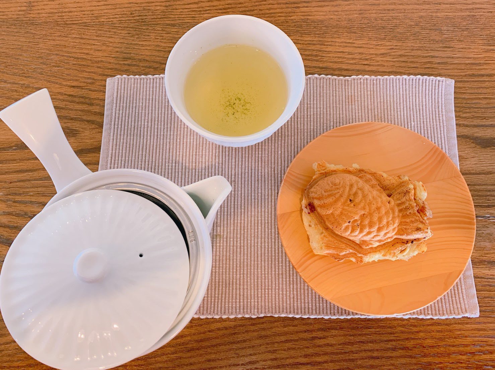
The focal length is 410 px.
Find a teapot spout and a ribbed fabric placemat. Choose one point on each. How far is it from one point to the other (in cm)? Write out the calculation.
Teapot spout: at (209, 196), depth ≈ 29.7 cm
Ribbed fabric placemat: at (263, 173), depth ≈ 38.8 cm
Gap in the image plane ≈ 4.6 cm
Depth gap = 38.8 − 29.7 = 9.1 cm
Straight-line distance = √(gap in the image plane² + depth gap²) = √(4.6² + 9.1²) = 10.2 cm
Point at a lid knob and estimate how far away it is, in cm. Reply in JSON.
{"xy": [90, 265], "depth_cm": 24.3}
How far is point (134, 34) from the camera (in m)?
0.424
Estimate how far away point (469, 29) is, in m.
0.429
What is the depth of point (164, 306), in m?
0.256
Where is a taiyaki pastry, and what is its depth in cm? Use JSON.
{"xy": [365, 214], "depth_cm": 32.7}
